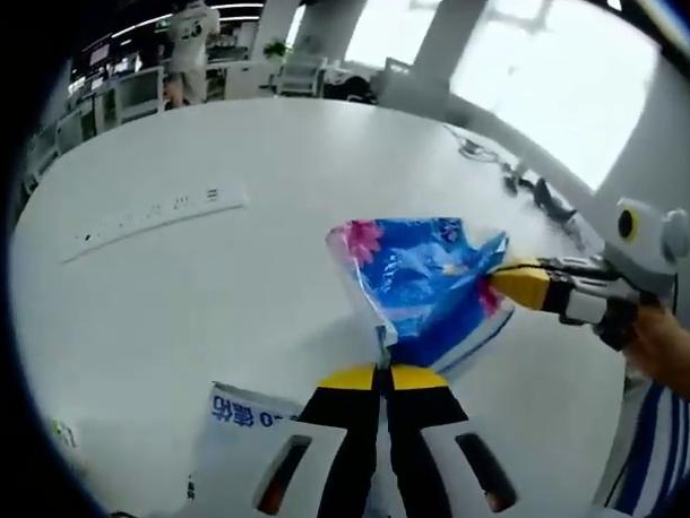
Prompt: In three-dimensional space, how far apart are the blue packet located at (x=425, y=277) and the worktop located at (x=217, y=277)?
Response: 0.168 meters.

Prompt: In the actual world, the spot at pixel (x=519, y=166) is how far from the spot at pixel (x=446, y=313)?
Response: 1.064 meters.

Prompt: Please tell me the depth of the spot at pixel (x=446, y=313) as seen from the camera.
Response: 0.125 meters.

